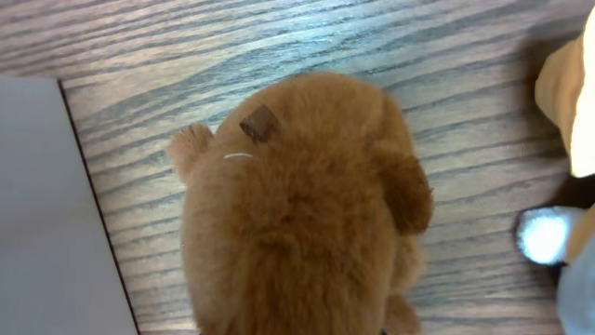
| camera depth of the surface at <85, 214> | 5.4 inches |
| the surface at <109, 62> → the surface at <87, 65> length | 0.4 inches |
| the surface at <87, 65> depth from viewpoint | 5.0 inches |
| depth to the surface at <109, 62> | 5.0 inches |
